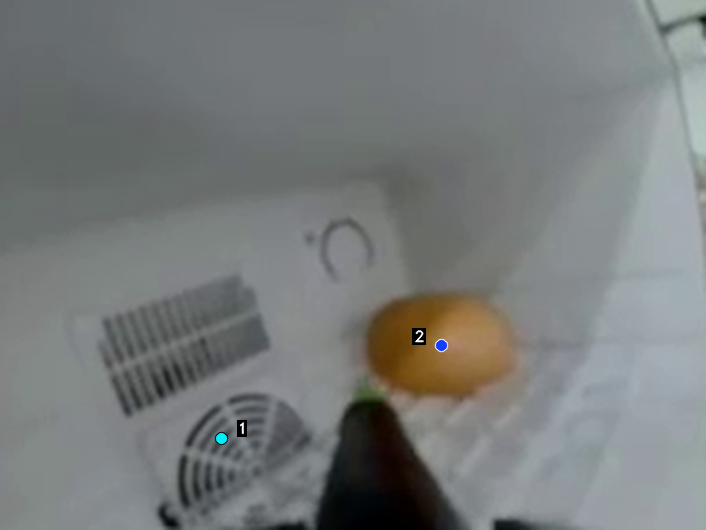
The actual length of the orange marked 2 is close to 83mm.
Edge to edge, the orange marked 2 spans 57mm.
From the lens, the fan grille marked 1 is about 205mm away.
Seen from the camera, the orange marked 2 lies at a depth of 228mm.
